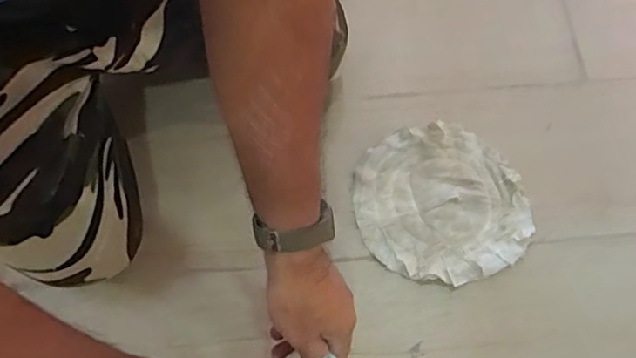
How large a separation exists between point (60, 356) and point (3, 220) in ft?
0.687

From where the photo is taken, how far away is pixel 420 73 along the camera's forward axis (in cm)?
66.4

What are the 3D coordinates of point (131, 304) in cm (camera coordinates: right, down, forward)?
(-19.0, 13.0, 55.6)

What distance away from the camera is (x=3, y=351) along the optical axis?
268 mm

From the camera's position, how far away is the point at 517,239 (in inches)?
21.80

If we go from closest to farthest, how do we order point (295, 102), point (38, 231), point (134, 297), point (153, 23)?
point (295, 102)
point (38, 231)
point (153, 23)
point (134, 297)

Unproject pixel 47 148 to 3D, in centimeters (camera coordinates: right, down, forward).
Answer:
(-22.3, -2.5, 45.7)

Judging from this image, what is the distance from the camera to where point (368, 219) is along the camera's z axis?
1.859 ft

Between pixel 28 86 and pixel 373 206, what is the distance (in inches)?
13.21

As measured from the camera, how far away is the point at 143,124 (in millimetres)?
638

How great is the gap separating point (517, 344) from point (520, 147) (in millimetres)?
223

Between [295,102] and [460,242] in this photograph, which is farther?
[460,242]

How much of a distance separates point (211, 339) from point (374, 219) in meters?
0.210

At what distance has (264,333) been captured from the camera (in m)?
0.539

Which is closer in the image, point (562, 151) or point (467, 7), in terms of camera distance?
point (562, 151)

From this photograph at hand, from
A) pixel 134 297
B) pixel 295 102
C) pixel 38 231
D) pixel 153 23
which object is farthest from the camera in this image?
pixel 134 297

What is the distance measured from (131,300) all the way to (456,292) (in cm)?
33.7

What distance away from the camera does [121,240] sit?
506 mm

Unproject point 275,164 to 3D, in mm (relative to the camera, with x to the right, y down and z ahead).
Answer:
(-27, -9, 346)

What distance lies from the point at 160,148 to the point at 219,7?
0.345m

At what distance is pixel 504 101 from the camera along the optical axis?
0.630 meters

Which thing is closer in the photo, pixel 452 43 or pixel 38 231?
pixel 38 231

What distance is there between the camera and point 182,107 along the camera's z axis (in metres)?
0.637
